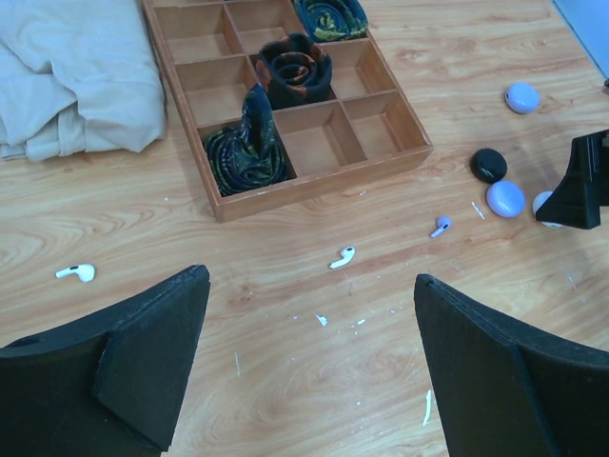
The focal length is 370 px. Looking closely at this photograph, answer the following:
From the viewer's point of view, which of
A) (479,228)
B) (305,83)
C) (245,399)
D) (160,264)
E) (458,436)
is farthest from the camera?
(479,228)

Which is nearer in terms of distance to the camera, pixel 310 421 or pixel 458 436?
pixel 458 436

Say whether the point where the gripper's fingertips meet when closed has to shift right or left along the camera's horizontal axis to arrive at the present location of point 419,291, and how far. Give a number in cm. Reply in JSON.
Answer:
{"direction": "right", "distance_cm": 4.2}

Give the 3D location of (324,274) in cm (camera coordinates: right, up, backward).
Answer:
(1.5, -4.6, -40.0)

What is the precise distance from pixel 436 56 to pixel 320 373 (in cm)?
49.1

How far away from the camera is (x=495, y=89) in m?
0.567

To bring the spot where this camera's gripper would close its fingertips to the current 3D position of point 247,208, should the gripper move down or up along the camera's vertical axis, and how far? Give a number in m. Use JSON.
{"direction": "up", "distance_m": 0.042}

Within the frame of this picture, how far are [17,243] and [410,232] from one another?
1.333ft

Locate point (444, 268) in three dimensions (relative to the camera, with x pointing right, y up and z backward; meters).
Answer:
(0.158, -0.042, -0.435)

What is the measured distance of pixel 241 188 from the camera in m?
0.365

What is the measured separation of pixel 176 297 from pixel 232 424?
264 mm

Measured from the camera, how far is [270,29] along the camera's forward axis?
49.8 cm

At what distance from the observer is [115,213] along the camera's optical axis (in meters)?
0.375

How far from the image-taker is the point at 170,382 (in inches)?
4.43

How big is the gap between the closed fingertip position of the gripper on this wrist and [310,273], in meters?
0.249

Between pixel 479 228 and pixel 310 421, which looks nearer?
pixel 310 421

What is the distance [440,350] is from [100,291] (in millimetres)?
331

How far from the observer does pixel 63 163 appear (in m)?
0.382

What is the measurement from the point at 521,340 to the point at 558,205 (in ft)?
1.433

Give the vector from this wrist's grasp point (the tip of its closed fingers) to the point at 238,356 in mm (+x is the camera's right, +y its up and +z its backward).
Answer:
(-68, -100, -202)

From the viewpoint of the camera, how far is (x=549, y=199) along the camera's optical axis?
0.446m

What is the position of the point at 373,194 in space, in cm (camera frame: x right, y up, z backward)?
(7.6, 4.5, -45.0)

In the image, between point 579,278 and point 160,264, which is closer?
point 160,264

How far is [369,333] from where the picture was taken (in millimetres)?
387

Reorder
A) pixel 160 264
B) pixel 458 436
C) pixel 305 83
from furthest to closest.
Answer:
1. pixel 305 83
2. pixel 160 264
3. pixel 458 436

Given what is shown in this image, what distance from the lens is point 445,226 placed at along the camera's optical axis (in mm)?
446

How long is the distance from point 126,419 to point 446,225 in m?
0.418
